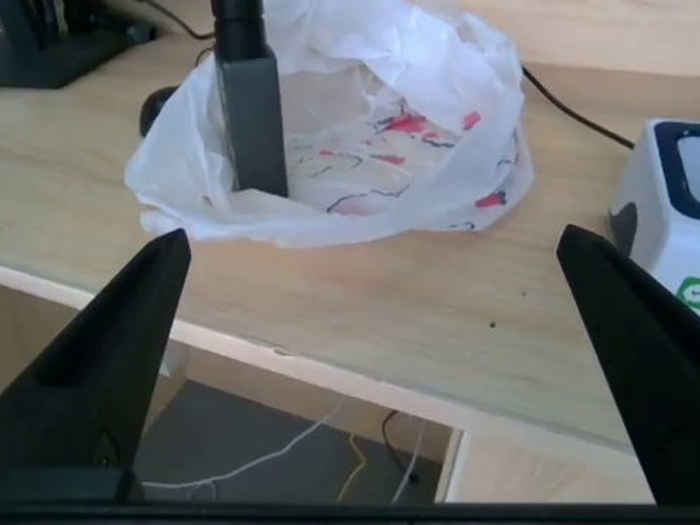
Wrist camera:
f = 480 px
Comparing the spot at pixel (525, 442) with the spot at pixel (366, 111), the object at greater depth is the spot at pixel (366, 111).
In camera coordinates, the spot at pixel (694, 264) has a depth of 23 cm.
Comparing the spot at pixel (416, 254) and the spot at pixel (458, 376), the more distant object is the spot at pixel (416, 254).
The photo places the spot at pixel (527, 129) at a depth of 43 cm.
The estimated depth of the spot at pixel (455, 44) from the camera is 44 cm.
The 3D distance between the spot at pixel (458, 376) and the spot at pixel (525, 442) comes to 4 cm.
